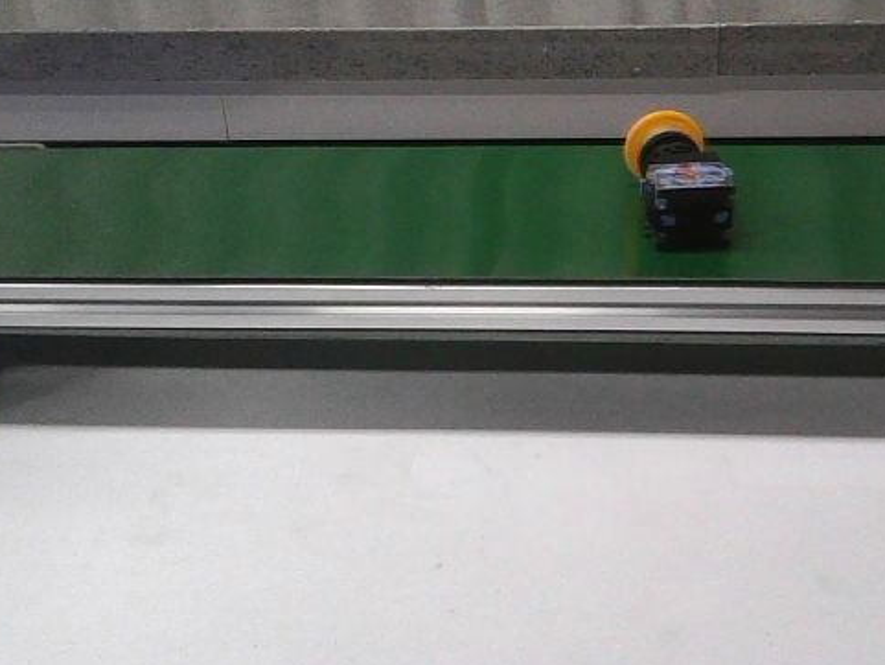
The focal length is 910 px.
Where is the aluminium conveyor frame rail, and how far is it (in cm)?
(10, 306), 37.6 cm
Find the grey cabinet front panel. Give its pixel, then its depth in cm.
(799, 115), 68.0 cm
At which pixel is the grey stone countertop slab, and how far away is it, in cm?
(65, 2), 130.0 cm
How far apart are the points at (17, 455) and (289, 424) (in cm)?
10.8
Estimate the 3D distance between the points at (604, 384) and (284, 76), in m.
0.401
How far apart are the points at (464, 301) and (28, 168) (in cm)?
26.8
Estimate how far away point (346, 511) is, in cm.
33.8
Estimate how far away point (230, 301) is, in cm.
37.0
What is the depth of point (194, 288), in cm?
36.9
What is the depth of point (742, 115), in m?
0.681
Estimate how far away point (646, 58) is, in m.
0.650
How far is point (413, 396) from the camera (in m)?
0.402
